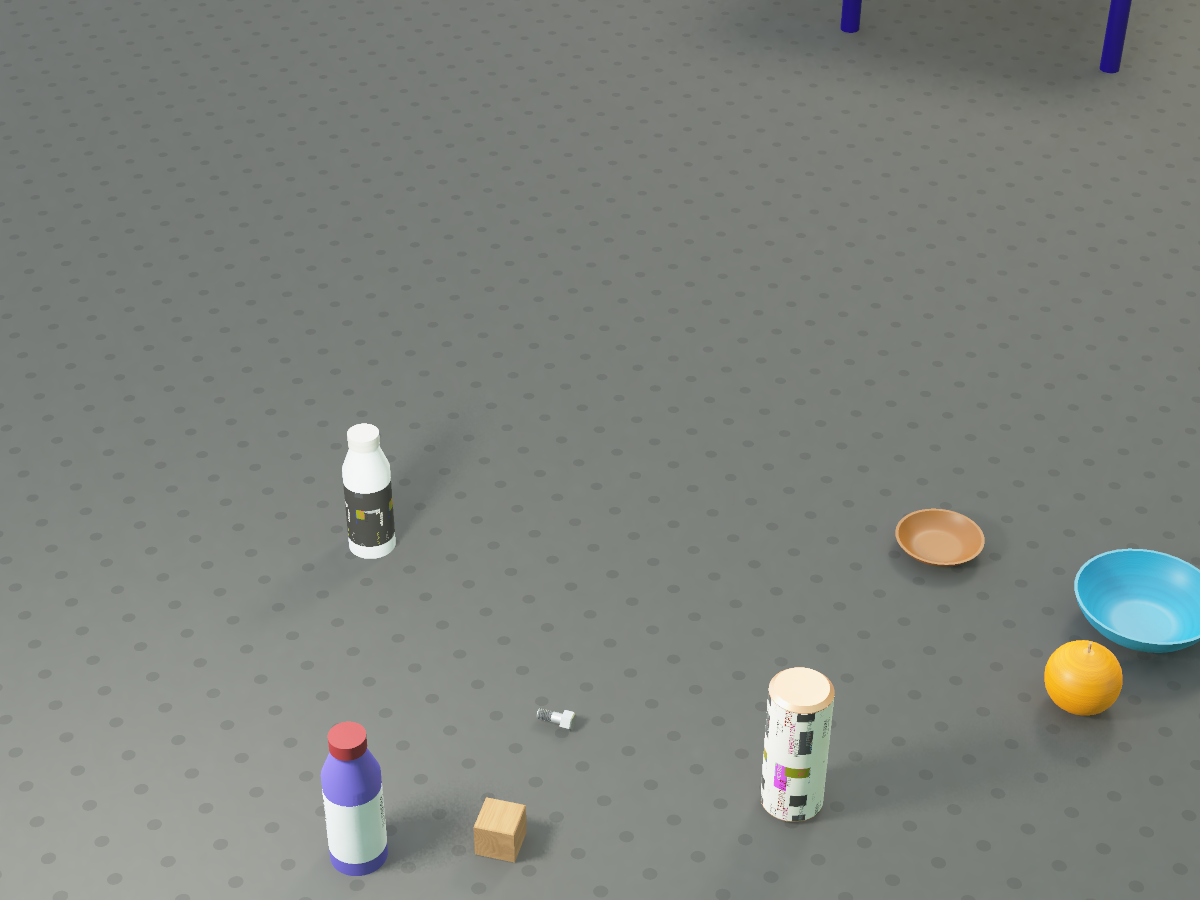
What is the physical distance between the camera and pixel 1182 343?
2.217 metres

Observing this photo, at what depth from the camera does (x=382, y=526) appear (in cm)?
188.8

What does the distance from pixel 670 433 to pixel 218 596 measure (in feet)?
1.682

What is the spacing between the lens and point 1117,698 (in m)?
1.755

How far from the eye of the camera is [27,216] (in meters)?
2.434

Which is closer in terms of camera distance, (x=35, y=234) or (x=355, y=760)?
(x=355, y=760)

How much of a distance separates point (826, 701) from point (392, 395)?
74.5cm

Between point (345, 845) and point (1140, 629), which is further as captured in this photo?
point (1140, 629)

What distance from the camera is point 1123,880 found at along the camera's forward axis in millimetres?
1585

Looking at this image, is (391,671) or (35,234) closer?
(391,671)

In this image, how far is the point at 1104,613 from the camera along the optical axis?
1840mm

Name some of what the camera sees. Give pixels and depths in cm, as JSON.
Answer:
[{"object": "cube", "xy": [500, 829], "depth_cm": 158.1}]

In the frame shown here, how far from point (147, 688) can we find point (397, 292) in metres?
0.691

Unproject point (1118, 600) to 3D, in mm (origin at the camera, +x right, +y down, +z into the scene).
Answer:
(493, 143, 1855)

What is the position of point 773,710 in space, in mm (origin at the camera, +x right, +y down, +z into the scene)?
(140, 210, 1570)

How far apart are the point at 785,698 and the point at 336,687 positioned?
17.14 inches

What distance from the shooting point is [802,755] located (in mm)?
1582

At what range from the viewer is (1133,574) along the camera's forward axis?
6.118ft
